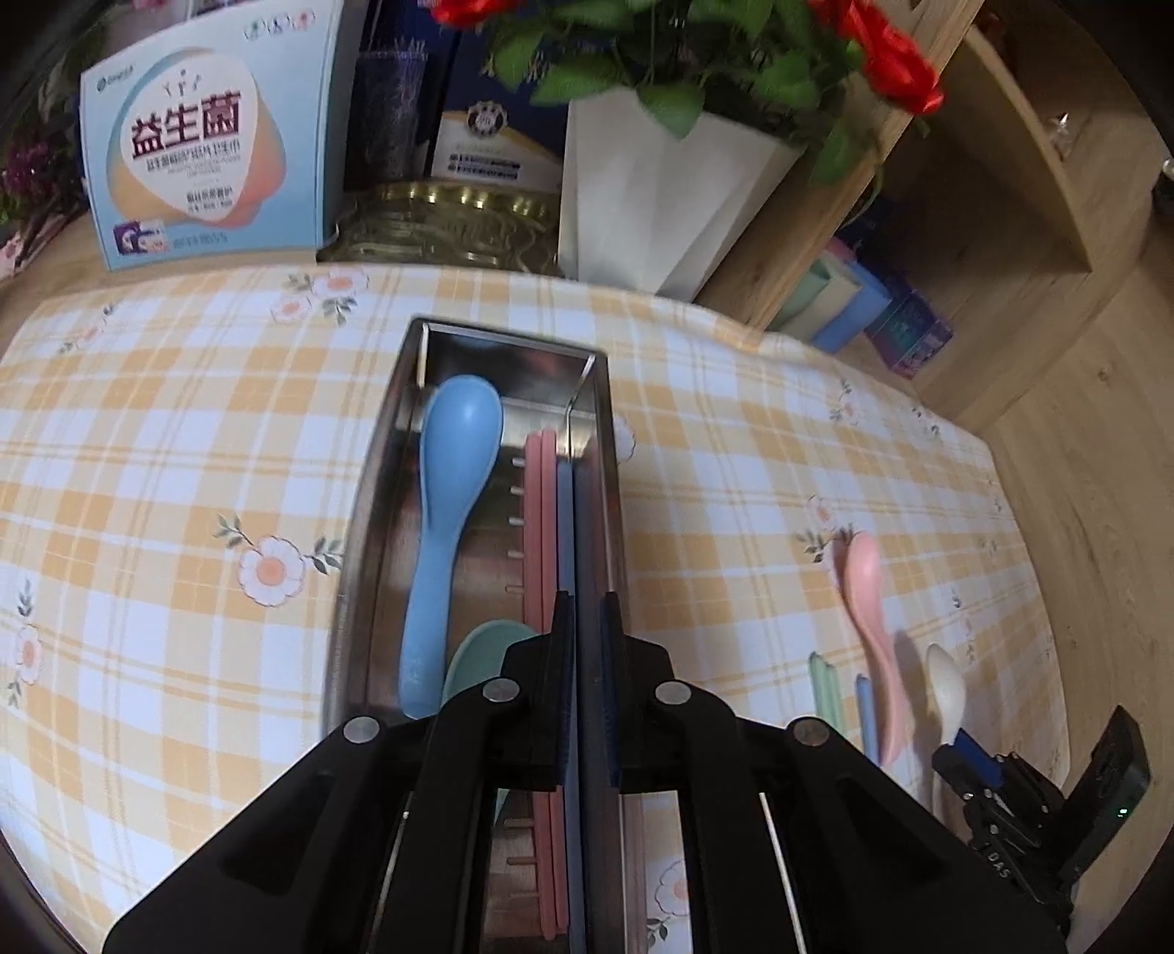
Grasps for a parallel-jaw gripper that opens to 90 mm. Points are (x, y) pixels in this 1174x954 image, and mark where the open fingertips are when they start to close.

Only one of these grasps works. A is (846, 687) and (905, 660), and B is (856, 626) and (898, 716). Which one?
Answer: A

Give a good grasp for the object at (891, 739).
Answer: [[853, 671], [905, 651]]

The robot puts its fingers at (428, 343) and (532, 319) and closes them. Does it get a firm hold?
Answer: No

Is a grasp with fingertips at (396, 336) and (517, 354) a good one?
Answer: No

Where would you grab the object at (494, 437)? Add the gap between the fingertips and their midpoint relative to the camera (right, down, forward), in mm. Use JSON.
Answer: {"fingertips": [[345, 498], [504, 520]], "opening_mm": 68, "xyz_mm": [-66, 9, 177]}

